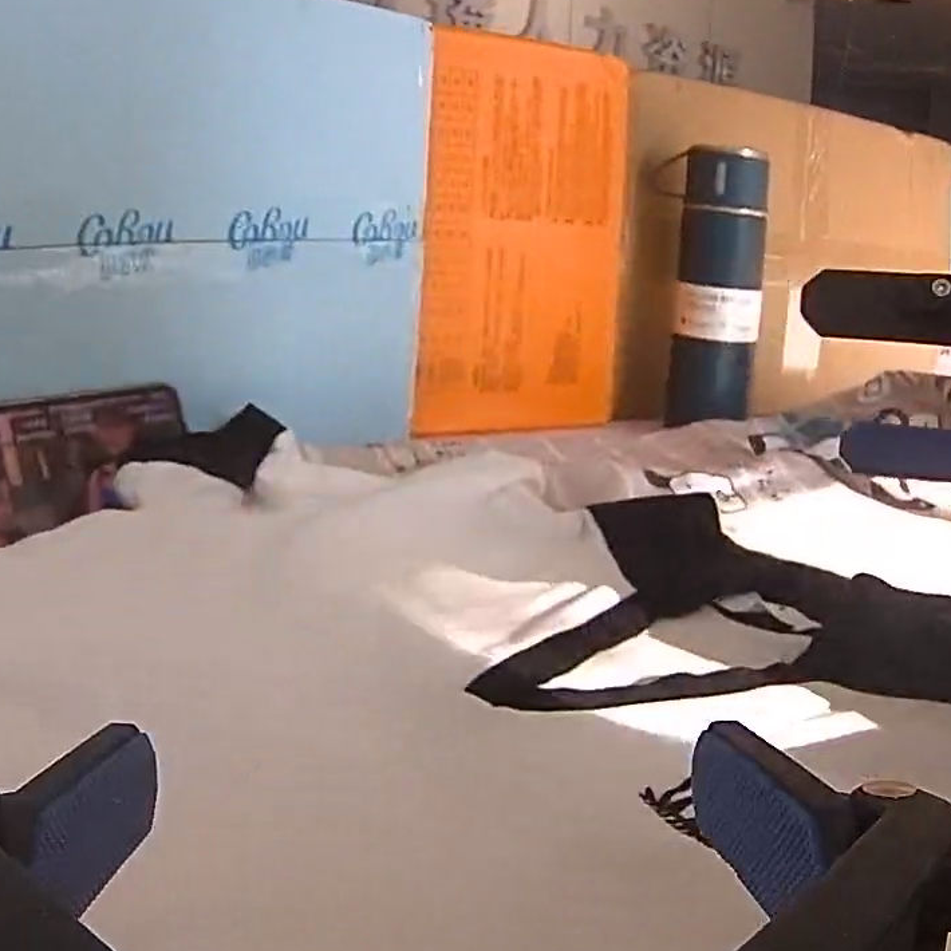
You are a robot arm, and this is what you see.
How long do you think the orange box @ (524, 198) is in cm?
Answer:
roughly 21.9 centimeters
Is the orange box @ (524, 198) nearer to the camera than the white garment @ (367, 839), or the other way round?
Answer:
the white garment
